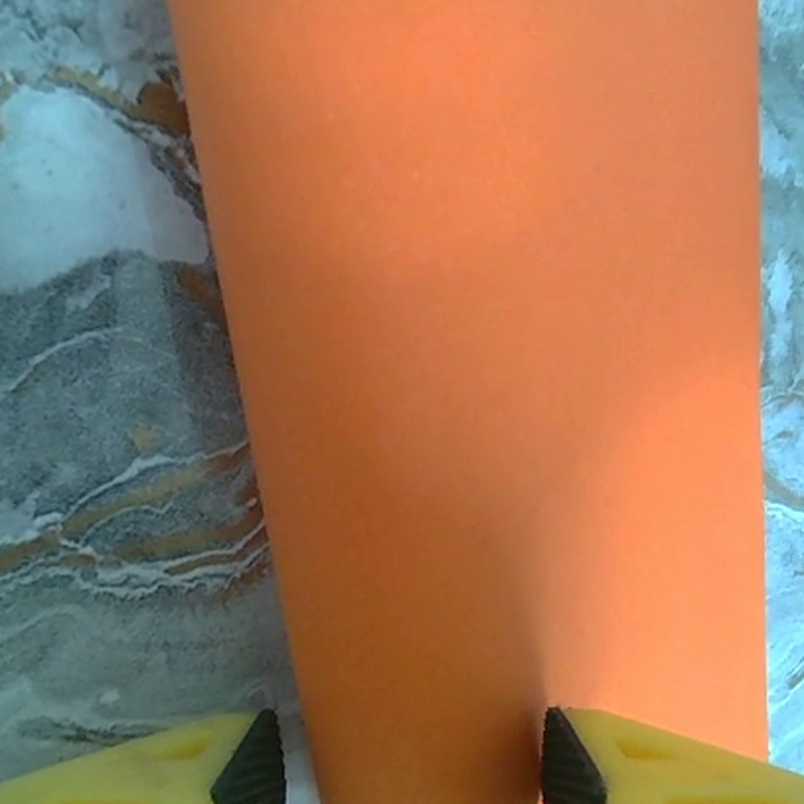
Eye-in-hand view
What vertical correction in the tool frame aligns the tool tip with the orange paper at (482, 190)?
Up 6.2 centimetres.
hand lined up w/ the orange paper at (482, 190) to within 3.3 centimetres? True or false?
False.
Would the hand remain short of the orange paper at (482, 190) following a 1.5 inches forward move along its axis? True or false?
False.
